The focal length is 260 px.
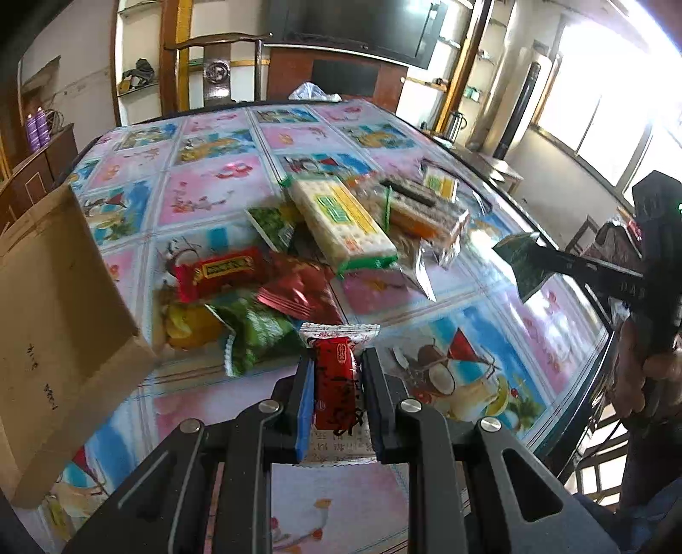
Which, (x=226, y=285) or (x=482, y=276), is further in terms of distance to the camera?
(x=482, y=276)

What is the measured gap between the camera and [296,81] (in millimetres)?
1255

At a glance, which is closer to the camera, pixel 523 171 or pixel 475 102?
pixel 475 102

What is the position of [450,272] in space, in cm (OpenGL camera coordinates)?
(10.8, 1.4, -23.9)

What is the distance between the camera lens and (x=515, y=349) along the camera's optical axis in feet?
0.636

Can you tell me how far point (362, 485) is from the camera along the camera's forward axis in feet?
0.385

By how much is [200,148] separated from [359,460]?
1.433ft

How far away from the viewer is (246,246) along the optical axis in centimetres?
21.3

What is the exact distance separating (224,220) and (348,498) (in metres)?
0.246

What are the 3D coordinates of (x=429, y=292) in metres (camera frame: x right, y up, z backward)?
(0.072, -0.005, -0.200)

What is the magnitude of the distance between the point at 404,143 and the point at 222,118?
38.6 centimetres

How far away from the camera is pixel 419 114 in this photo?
187.2 centimetres

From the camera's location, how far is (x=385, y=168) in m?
0.357

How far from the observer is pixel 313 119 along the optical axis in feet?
1.541

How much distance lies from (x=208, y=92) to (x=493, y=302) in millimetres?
1220

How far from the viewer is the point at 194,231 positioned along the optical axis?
0.216 metres

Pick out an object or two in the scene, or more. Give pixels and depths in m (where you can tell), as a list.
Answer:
- brown cardboard box (56, 320)
- red-and-white wrapped candy (335, 384): 0.103 m

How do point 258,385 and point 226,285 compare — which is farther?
point 226,285
